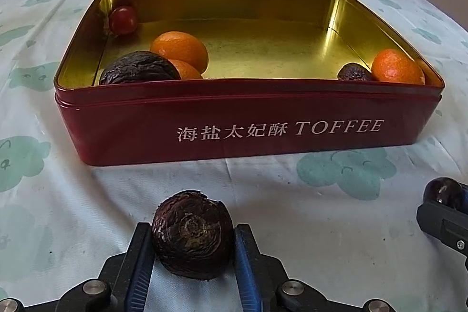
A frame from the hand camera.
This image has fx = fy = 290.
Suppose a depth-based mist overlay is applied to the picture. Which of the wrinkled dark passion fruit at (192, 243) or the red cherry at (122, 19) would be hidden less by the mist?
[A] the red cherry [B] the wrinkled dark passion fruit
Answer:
[B] the wrinkled dark passion fruit
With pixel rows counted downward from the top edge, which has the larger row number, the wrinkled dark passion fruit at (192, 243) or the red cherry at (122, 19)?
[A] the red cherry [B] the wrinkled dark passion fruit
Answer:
[B] the wrinkled dark passion fruit
